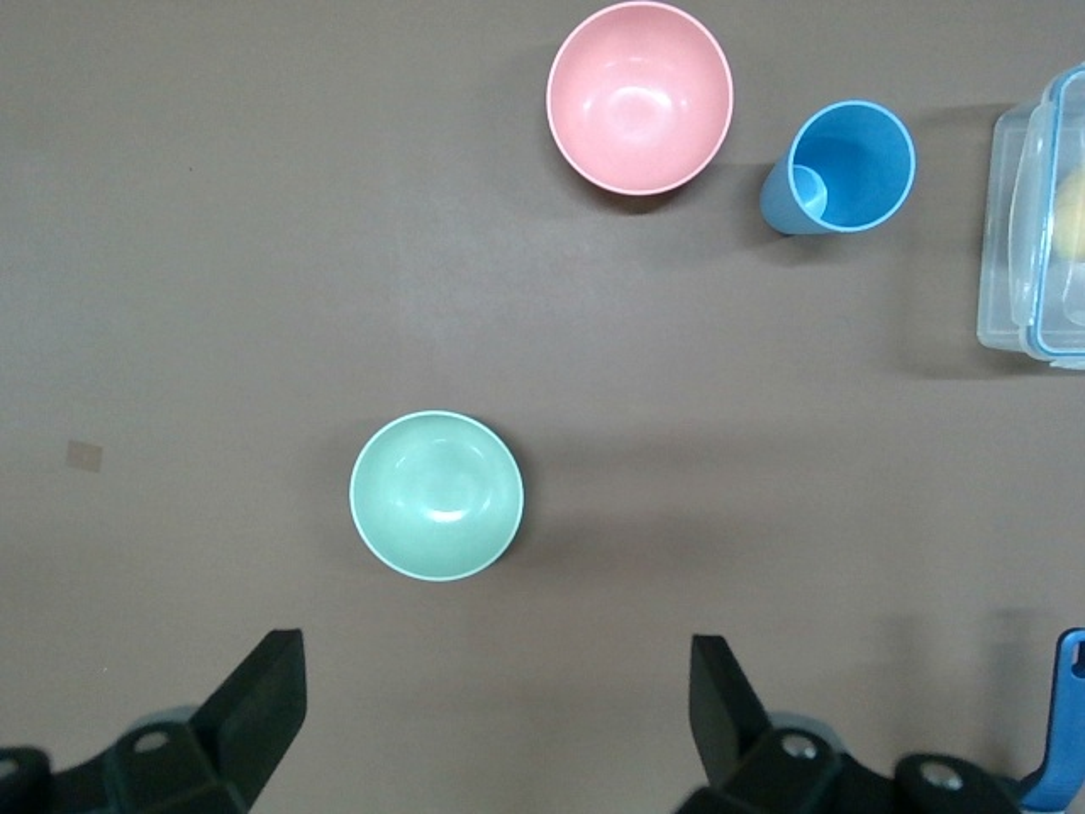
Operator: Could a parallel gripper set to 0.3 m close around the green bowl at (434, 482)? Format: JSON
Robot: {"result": true}
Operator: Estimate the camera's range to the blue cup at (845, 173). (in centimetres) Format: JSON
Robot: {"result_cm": 49.9}
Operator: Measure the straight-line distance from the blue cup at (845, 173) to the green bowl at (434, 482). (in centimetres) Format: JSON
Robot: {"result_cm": 40.9}
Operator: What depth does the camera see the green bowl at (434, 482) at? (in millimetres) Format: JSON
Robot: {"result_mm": 559}
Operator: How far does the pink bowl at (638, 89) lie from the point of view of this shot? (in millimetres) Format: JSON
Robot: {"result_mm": 511}
